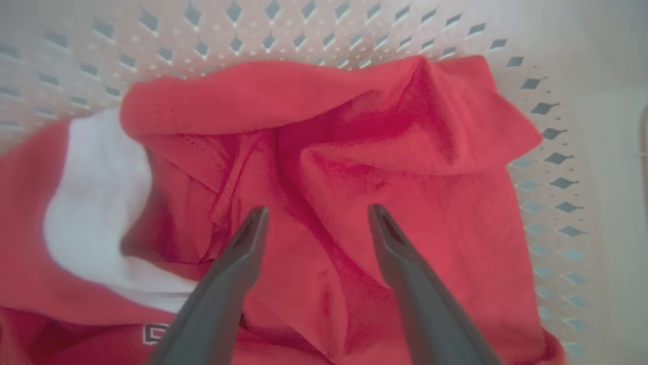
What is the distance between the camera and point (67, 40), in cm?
8.2 cm.
